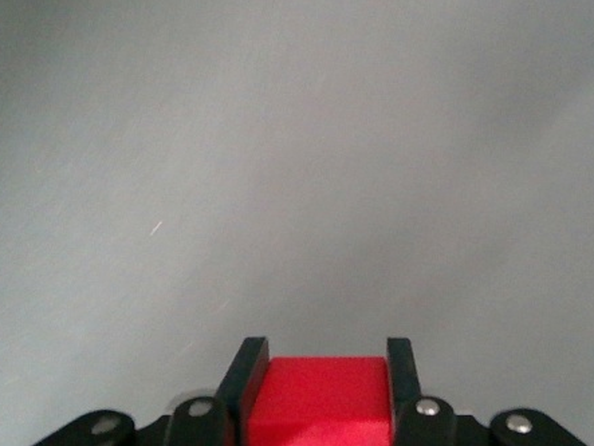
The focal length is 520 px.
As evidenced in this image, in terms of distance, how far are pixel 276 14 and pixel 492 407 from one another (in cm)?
31.2

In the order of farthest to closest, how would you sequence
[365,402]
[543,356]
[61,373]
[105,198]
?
[61,373], [543,356], [105,198], [365,402]

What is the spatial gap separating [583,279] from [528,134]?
4.39 inches

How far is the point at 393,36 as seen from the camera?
0.289 metres

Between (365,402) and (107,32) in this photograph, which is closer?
(365,402)

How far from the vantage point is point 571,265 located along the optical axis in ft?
1.093

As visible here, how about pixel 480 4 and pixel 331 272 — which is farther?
pixel 331 272

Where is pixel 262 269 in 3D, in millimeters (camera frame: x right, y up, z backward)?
(-22, -30, -348)

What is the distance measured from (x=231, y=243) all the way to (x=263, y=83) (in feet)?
0.343

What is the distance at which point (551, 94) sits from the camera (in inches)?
11.56

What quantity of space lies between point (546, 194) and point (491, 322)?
97mm

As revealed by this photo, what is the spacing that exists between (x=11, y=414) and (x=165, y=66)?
280mm

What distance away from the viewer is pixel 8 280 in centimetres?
36.3

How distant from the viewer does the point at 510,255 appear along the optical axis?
0.333 m

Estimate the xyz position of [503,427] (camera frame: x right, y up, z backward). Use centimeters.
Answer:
(4.3, -4.3, -10.7)

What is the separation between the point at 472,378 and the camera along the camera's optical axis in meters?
0.370

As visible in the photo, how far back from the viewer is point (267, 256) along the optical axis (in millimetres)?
345

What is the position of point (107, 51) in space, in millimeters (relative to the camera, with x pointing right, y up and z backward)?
(-108, 99, -304)

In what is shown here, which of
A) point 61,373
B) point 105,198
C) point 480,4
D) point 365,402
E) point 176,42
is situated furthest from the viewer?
point 61,373

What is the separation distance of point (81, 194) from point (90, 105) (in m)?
0.058

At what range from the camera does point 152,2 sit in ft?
0.958

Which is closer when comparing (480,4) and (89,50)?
(480,4)

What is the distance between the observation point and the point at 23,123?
12.71 inches
